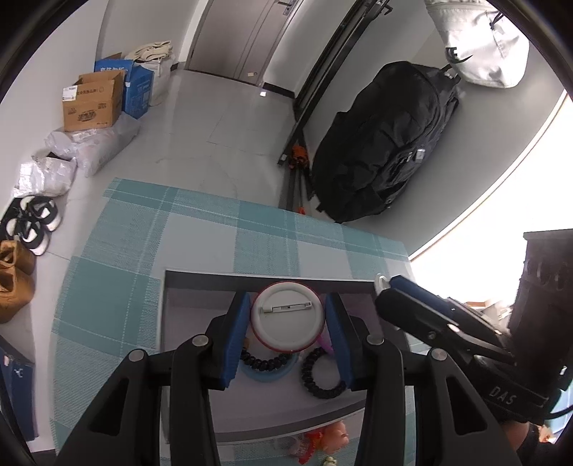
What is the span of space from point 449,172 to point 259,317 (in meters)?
0.467

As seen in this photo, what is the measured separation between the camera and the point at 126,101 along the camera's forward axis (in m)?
0.686

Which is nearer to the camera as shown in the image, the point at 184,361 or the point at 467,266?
the point at 184,361

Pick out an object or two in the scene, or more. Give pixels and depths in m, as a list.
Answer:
- round pin badge [288,319]: 0.118 m
- tray [251,278]: 0.137 m

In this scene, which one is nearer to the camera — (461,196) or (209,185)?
(461,196)

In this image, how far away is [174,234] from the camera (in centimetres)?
19.4

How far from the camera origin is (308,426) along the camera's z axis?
92mm

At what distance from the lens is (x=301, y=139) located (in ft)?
3.959

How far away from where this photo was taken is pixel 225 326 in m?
0.087

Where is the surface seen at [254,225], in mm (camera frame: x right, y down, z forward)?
(-35, -21, 243)

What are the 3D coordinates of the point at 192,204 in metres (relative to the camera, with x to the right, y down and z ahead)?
(-0.102, -0.043, 0.222)

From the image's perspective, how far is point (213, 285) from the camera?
0.135 meters

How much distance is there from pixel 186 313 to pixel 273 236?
12.8 centimetres

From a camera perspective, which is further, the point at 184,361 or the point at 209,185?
the point at 209,185

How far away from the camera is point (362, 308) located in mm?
204

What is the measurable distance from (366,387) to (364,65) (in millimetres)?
1089

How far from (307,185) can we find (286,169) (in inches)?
7.28

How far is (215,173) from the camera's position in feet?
2.917
